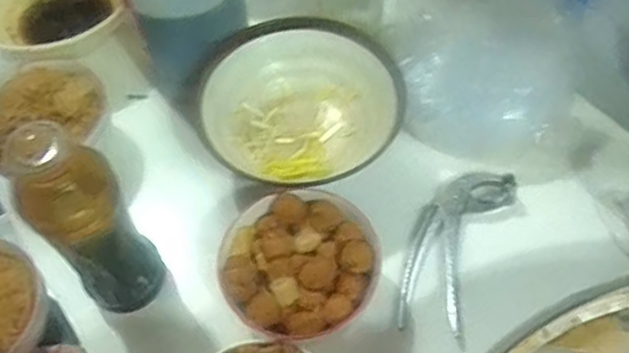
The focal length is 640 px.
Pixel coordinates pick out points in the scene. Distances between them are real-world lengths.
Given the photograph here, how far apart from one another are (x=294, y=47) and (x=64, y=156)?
0.306 meters

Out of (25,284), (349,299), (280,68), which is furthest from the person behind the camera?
(280,68)

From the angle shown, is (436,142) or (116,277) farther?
(436,142)

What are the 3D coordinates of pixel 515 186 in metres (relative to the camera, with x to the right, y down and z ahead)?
(0.190, 0.009, 0.607)

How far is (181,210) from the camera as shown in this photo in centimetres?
71.8

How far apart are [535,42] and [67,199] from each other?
428 millimetres

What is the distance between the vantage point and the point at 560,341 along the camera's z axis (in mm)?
458

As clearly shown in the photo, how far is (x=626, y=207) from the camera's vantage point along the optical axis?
1.918 ft

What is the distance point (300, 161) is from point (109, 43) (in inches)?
9.48

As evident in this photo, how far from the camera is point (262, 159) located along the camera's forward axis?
616 millimetres

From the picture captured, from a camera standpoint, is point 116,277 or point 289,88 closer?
point 116,277

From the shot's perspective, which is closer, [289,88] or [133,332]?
[133,332]

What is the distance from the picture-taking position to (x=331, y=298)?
505 mm

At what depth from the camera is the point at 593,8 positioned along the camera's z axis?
0.706 metres

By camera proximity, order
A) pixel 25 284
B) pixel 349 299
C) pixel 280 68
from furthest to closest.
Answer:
pixel 280 68 > pixel 25 284 > pixel 349 299

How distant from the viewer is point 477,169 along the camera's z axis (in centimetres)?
61.8

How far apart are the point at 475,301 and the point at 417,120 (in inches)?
6.93

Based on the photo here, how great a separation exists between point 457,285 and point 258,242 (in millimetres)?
184

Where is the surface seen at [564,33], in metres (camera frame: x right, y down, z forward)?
(0.234, -0.134, 0.597)

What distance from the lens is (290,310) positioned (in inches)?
19.62

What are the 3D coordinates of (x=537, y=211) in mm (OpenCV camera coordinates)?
(215, 34, 616)

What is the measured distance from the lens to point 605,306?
0.469m

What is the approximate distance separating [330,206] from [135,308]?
193 mm
